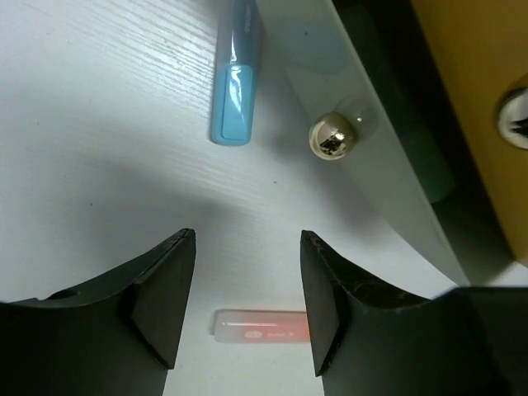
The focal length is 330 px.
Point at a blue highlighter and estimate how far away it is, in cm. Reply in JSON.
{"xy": [241, 25], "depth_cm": 17.6}
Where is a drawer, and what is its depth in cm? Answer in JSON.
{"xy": [454, 231], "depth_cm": 17.2}
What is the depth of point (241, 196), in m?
0.22
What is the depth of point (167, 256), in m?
0.11
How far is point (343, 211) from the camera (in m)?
0.24
